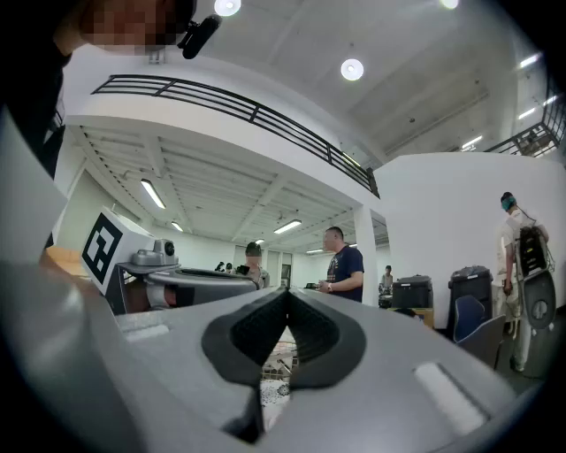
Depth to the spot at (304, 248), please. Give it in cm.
Looks like 572 centimetres.
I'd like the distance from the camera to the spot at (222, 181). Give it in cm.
I'd say 213 centimetres.
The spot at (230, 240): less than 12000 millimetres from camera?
yep
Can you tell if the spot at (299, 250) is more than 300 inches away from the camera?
nope
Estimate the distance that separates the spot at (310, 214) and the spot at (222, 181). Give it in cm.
207 centimetres
